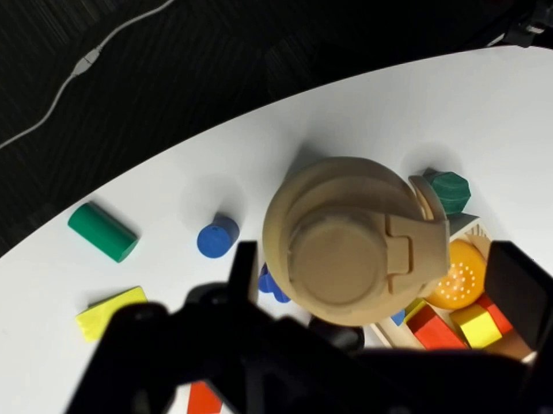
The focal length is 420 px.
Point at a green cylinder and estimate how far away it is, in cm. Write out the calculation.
Position in the image: (94, 225)
Edge pixels: (76, 210), (130, 251)
Apparent size = √((130 − 76)² + (251 − 210)²) = 68 px
True size ≈ 6.4 cm
Depth = focal length × true size ÷ apparent size = 420 × 6.4 ÷ 68 = 39.5 cm
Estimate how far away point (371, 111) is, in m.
0.417
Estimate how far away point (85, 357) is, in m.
0.443
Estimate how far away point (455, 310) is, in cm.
42.3
